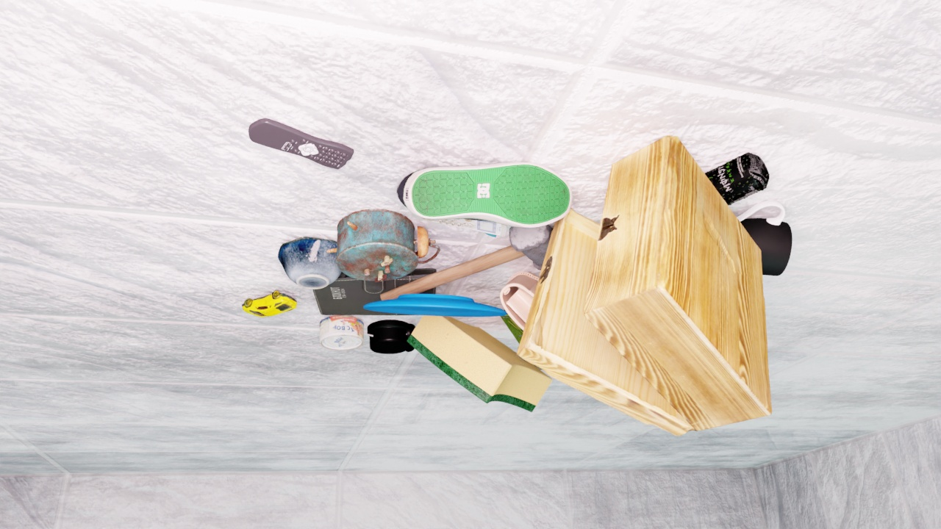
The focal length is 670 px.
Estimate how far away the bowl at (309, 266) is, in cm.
104.2
